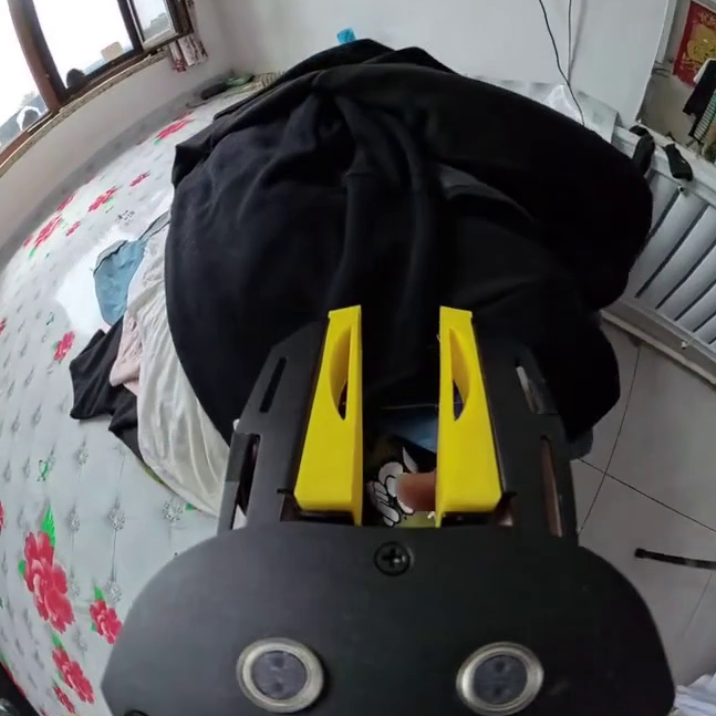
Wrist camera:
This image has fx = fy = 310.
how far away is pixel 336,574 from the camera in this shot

48 millimetres

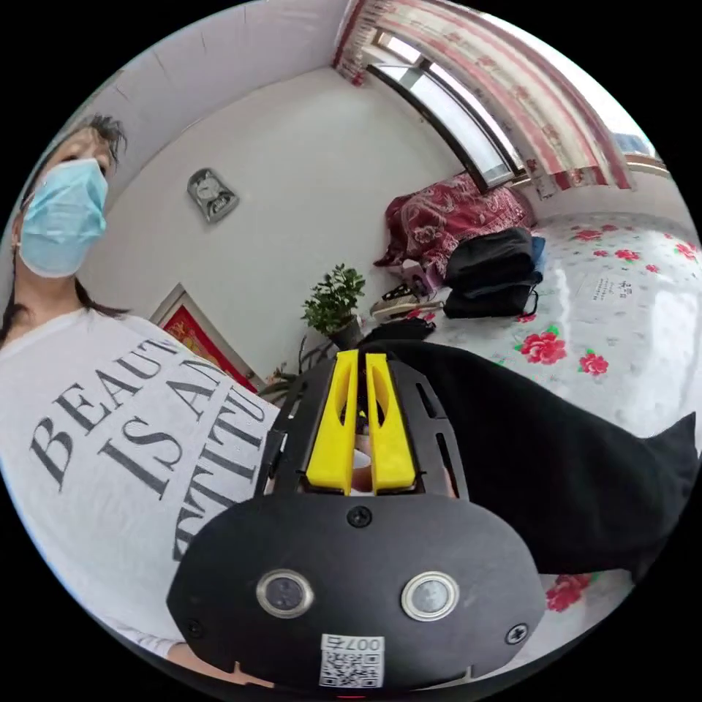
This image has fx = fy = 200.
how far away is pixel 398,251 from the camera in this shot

1591 millimetres

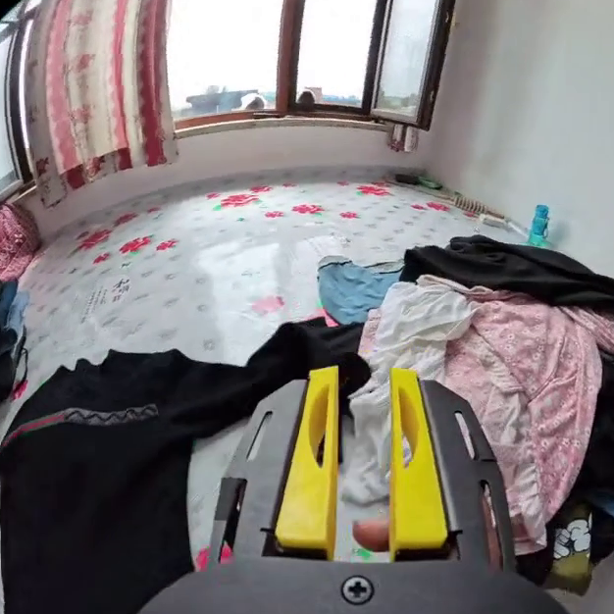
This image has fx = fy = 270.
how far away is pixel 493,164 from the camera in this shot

1583 millimetres

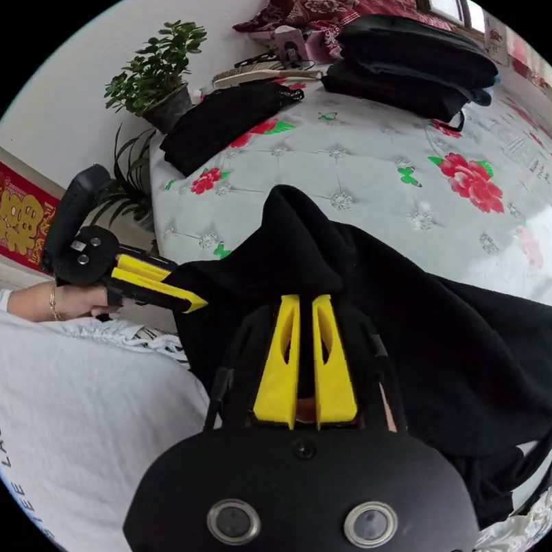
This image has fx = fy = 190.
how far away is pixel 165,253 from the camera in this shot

381 millimetres

